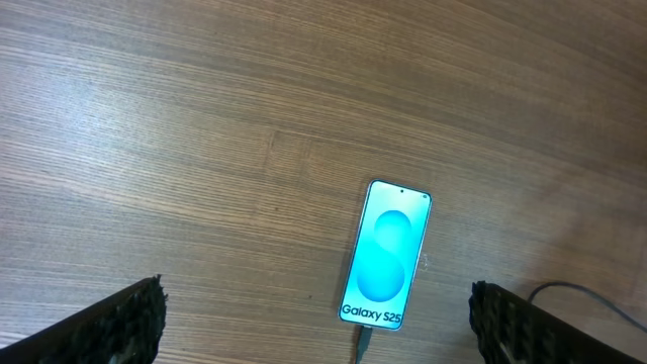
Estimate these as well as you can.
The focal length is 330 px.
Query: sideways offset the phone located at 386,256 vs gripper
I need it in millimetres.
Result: right by 64 millimetres
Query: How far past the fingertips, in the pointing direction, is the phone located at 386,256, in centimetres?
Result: 19.6 centimetres
